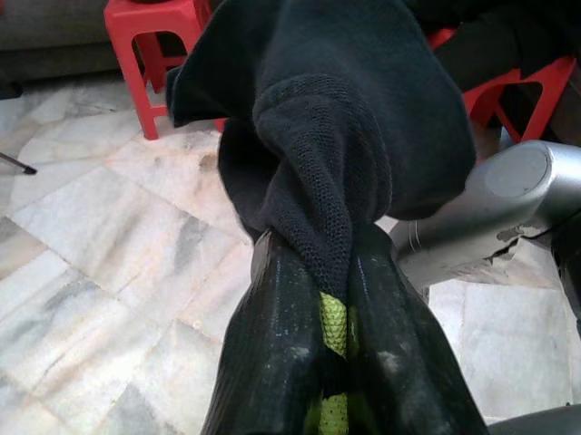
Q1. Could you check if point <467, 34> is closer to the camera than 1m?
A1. yes

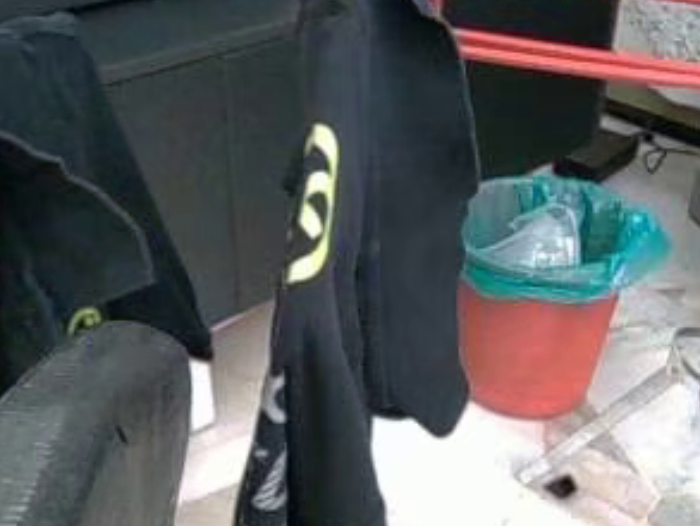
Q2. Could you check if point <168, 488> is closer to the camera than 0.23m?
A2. yes

